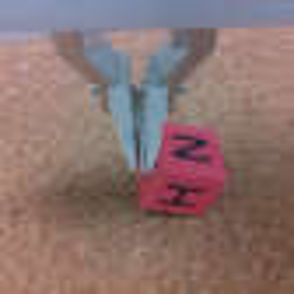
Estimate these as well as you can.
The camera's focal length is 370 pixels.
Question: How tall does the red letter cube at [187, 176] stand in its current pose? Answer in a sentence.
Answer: As it sits, the red letter cube at [187, 176] is 1.6 inches tall.

